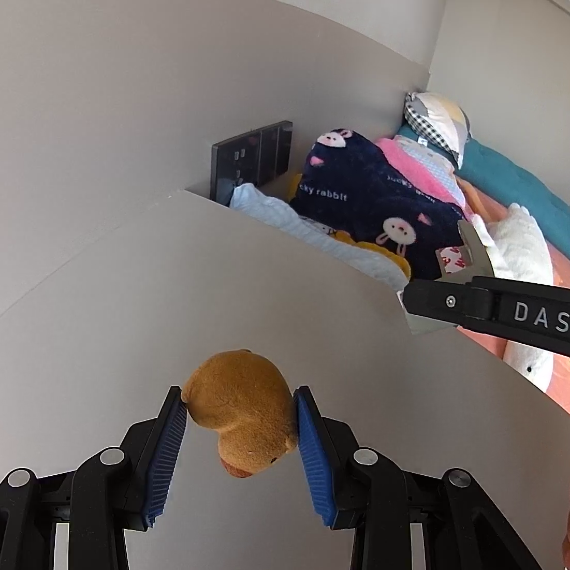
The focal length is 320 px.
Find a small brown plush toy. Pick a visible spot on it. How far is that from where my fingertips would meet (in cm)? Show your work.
Where the fingertips would meet: pixel (240, 408), depth ~ 13.1 cm
Small brown plush toy: pixel (238, 396), depth ~ 10.2 cm
Forward = object depth - fingertip depth = 10.2 - 13.1 = -2.9 cm
Right of the fingertips ~ -0.1 cm
Down from the fingertips ~ -1.2 cm
Straight-line distance = sqrt(forward**2 + right**2 + down**2) = sqrt((-2.9)**2 + (-0.1)**2 + (-1.2)**2) = 3.1 cm
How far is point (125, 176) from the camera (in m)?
0.24
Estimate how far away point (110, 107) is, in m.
0.18
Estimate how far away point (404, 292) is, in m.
0.16
